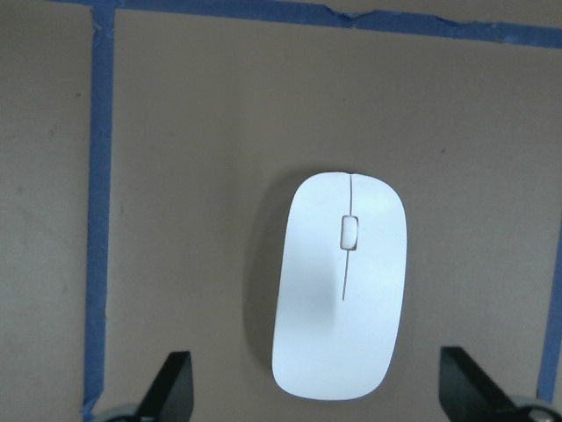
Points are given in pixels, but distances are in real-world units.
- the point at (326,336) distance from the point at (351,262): 39 millimetres.
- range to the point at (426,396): 220 millimetres.
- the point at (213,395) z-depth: 211 millimetres.
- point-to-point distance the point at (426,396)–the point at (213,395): 113 millimetres.
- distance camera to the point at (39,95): 190 millimetres.
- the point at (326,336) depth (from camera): 201 millimetres.
